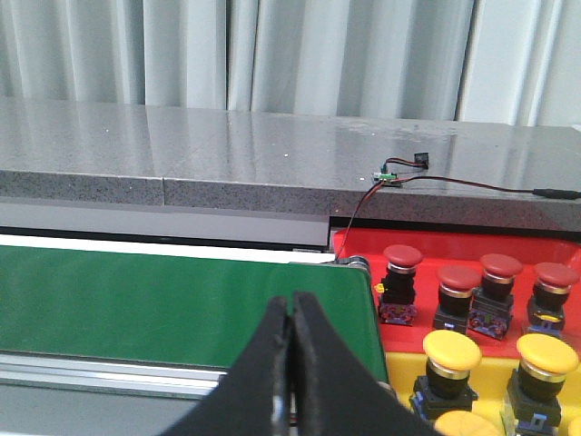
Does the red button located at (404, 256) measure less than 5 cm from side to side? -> Yep.
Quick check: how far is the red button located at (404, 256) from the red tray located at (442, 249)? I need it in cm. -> 18.2 cm.
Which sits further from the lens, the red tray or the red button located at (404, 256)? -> The red tray.
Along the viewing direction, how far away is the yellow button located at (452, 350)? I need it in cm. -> 30.4 cm.
